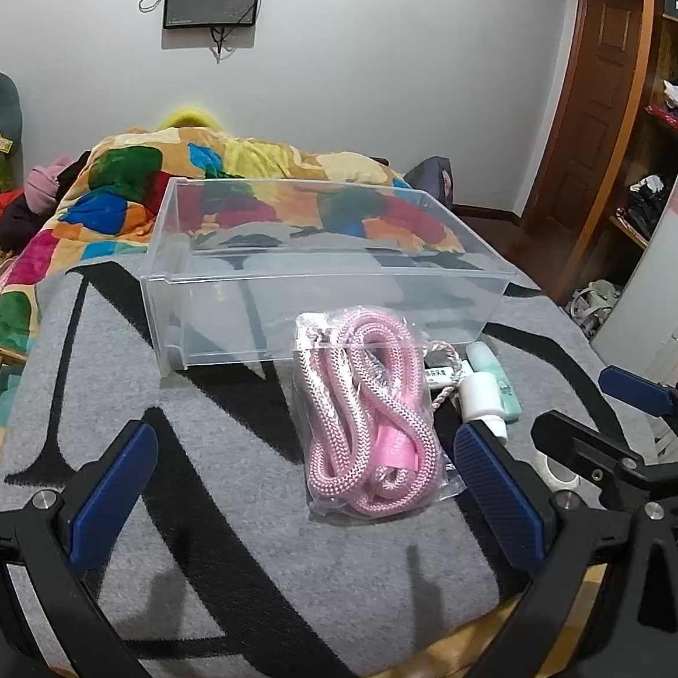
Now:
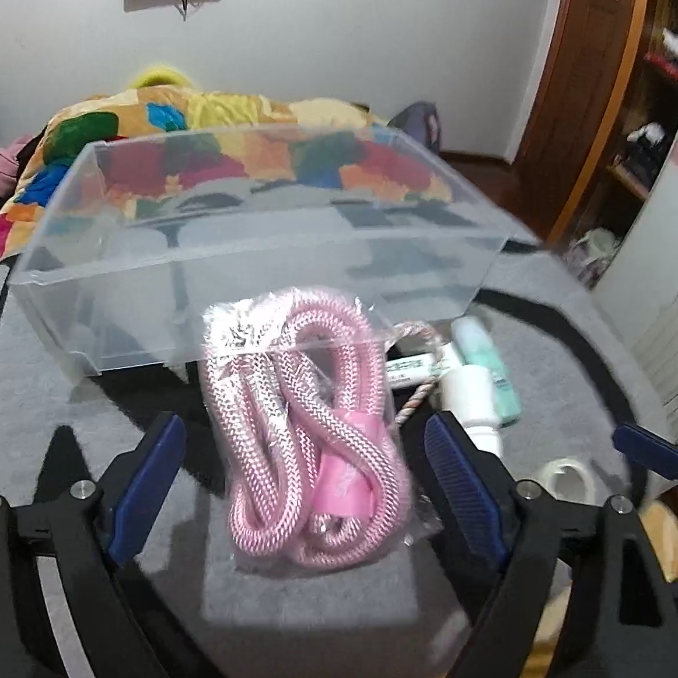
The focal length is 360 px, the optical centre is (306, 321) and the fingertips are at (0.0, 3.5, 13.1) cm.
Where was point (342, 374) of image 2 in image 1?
[394, 368]
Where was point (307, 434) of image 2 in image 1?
[370, 409]
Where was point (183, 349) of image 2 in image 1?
[257, 353]
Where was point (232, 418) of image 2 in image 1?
[316, 393]
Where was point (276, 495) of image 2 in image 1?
[349, 451]
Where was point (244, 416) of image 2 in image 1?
[325, 393]
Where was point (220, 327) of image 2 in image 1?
[307, 329]
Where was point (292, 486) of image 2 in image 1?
[360, 445]
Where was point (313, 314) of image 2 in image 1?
[373, 325]
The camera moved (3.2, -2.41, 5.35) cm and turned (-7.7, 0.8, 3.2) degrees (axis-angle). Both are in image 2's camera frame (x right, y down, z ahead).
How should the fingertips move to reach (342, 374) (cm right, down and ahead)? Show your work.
Same point in image 1: (394, 368)
Lens distortion: small
Without the rotation = (394, 368) rotated by (7.7, -0.8, -3.2) degrees = (389, 315)
Parallax in y = 315 - 374 = -59 px
Pixels from centre = 315 - 321 = -6 px
Depth = (focal length * move down - pixels from centre * move ahead) / parallax = (360 * (-2.41) - (-6) * 5.35) / (-59) = (-867.6 - (-32.1)) / (-59) = -835.5 / (-59) = 14.2 cm
Right of the camera = (x - centre x) * depth / focal length = (342 - 306) * 14.2 / 360 = 1.4 cm
Down from the camera = (y - centre y) * depth / focal length = (374 - 321) * 14.2 / 360 = 2.1 cm
Offset = (right, down, depth) - fingertips = (1.4, 2.1, 14.2) - (0.0, 3.5, 13.1) = (1.4, -1.4, 1.1) cm
Would the fingertips close on that exact spot? maybe
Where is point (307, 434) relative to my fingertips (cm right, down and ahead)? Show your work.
Same point in image 1: (370, 409)
Lens distortion: small
Without the rotation = (370, 409) rotated by (7.7, -0.8, -3.2) degrees = (367, 355)
Parallax in y = 355 - 434 = -79 px
Pixels from centre = 355 - 321 = 34 px
Depth = (focal length * move down - pixels from centre * move ahead) / parallax = (360 * (-2.41) - 34 * 5.35) / (-79) = (-867.6 - 181.9) / (-79) = -1049.5 / (-79) = 13.3 cm
Right of the camera = (x - centre x) * depth / focal length = (307 - 306) * 13.3 / 360 = 0.0 cm
Down from the camera = (y - centre y) * depth / focal length = (434 - 321) * 13.3 / 360 = 4.2 cm
Offset = (right, down, depth) - fingertips = (0.0, 4.2, 13.3) - (0.0, 3.5, 13.1) = (0.0, 0.7, 0.2) cm
Would the fingertips close on that exact spot? yes
